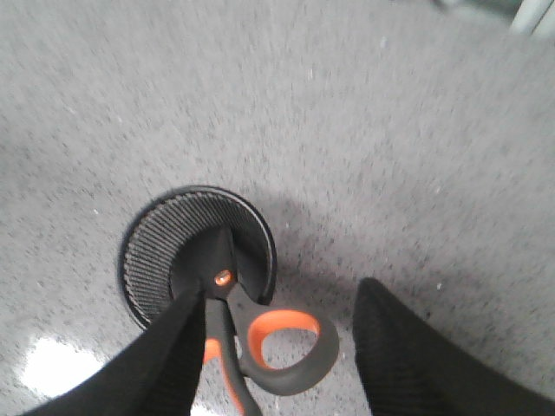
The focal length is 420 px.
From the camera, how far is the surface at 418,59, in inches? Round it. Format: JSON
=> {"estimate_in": 15}
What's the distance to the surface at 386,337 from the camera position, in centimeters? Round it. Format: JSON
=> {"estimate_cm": 9}
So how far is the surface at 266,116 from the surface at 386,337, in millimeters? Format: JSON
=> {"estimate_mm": 294}
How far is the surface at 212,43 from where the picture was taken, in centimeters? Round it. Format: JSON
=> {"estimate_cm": 38}
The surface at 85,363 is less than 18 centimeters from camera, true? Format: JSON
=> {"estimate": false}
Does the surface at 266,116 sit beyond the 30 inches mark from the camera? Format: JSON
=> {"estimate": false}
